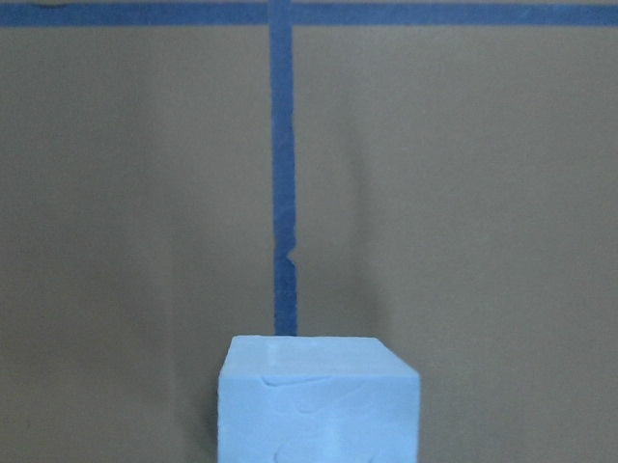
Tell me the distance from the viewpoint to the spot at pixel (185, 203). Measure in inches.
7.5 in
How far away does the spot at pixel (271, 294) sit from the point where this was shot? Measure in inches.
7.6 in
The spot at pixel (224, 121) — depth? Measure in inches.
7.5 in
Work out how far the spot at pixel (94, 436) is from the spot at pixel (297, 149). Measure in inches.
5.8 in
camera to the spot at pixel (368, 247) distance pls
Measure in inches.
7.7 in
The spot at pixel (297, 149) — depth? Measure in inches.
7.6 in
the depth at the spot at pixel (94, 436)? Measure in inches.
7.4 in
